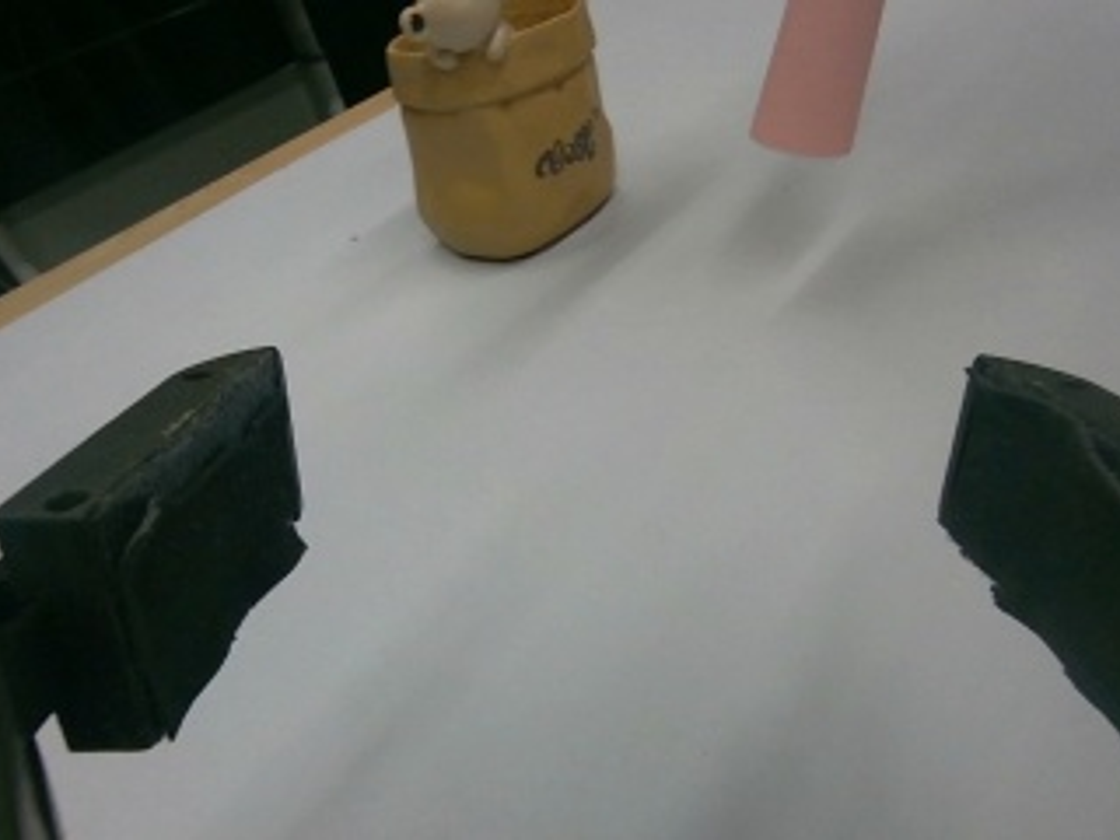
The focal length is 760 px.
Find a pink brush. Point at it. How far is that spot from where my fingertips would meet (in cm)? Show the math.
Where the fingertips would meet: pixel (634, 433), depth ≈ 11.2 cm
Pink brush: pixel (806, 117), depth ≈ 22.5 cm
Forward = object depth - fingertip depth = 22.5 - 11.2 = 11.3 cm
Right of the fingertips ≈ 6.1 cm
Down from the fingertips ≈ -9.2 cm
Straight-line distance = sqrt(forward^2 + right^2 + down^2) = sqrt(11.3^2 + 6.1^2 + (-9.2)^2) = 15.8 cm
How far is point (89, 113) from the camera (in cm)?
145.0
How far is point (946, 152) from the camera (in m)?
0.296
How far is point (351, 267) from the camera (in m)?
0.325
